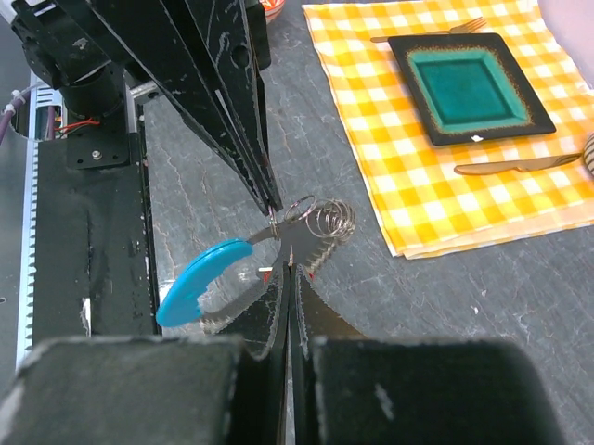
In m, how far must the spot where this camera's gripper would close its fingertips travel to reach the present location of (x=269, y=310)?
0.052

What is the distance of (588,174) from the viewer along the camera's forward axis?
1.712ft

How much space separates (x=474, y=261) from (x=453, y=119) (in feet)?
0.701

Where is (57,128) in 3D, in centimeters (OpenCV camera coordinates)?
(-30.3, -12.1, 45.6)

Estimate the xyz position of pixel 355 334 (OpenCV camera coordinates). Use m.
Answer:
(0.014, 0.026, 0.085)

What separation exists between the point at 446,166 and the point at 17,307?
1.755 ft

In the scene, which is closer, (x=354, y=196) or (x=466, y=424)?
(x=466, y=424)

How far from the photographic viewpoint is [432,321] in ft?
1.345

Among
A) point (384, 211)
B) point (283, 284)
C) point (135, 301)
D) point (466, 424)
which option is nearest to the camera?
point (466, 424)

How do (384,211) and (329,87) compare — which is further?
(329,87)

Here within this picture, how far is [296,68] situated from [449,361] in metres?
0.571

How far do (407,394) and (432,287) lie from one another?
429mm

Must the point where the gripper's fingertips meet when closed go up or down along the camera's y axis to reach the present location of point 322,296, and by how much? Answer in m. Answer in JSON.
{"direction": "down", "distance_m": 0.061}

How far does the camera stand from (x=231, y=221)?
0.432 metres

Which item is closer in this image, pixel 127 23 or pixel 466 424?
pixel 466 424

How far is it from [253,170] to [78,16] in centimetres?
9.0

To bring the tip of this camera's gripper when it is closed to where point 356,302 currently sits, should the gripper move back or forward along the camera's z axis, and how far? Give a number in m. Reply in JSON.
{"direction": "forward", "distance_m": 0.260}

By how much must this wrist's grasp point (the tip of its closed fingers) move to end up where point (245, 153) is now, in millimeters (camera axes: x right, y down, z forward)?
(-22, -54, 23)

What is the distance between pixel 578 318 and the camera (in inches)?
17.03

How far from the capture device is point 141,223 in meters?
0.416

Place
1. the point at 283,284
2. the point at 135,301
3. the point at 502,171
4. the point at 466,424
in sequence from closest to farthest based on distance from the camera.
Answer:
the point at 466,424 < the point at 283,284 < the point at 135,301 < the point at 502,171

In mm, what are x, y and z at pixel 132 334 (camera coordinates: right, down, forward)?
(-166, 112, 366)

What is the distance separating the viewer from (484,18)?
2.124 feet

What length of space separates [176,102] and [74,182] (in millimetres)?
347

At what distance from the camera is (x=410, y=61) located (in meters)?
0.560

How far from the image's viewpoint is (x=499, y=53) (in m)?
0.591

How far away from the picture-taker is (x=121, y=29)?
0.123 meters
